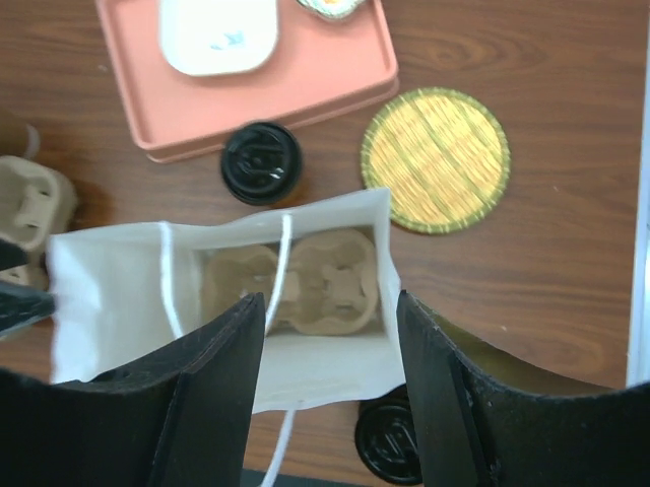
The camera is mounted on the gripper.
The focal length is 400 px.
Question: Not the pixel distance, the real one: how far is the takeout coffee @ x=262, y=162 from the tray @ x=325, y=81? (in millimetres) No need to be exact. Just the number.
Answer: 167

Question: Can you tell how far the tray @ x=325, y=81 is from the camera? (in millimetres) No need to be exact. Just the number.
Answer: 506

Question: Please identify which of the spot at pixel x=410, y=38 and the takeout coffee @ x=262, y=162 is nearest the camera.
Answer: takeout coffee @ x=262, y=162

